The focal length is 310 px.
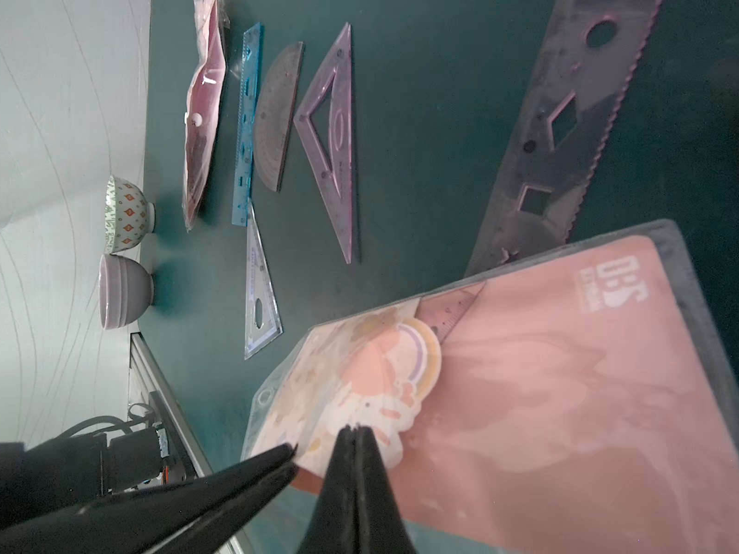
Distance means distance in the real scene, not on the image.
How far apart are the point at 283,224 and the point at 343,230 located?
0.222 ft

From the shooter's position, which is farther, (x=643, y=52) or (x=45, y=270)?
(x=45, y=270)

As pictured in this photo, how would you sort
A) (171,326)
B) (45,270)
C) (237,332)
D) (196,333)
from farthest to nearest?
(45,270), (171,326), (196,333), (237,332)

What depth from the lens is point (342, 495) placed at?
7.1 centimetres

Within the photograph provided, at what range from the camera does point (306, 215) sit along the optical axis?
20.6 cm

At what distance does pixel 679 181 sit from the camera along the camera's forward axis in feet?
0.294

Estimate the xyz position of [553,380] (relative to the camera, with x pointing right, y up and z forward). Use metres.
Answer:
(0.053, -0.028, 0.095)

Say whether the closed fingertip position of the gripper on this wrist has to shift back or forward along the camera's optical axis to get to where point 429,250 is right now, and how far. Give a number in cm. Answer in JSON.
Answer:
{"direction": "forward", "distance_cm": 4.7}

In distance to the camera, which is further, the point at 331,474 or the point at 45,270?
the point at 45,270

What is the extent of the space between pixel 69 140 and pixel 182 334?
15.78 inches

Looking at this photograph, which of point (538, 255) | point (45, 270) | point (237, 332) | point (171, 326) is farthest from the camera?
point (45, 270)

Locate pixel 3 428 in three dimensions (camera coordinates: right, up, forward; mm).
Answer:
(-674, -260, 525)

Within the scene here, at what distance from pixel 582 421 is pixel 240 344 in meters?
0.257

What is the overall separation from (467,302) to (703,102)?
7.7 cm

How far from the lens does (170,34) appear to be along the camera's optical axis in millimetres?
437

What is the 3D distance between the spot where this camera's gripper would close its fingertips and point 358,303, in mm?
85

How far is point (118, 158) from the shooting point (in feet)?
1.783

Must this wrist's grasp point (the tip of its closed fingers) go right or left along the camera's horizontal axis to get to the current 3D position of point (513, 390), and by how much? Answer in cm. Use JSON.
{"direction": "right", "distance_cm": 5.1}

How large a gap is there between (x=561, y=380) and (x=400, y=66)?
142 millimetres

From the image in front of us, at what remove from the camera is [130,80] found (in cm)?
52.8

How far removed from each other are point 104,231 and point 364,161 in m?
0.638

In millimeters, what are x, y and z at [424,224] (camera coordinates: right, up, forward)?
(25, 23, 144)

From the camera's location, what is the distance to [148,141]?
0.541 m

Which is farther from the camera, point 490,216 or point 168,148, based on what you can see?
point 168,148

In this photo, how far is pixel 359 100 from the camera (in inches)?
6.74

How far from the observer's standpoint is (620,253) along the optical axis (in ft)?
0.289

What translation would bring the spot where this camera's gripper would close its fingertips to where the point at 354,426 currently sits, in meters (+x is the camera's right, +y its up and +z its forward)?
(0.002, 0.006, 0.001)
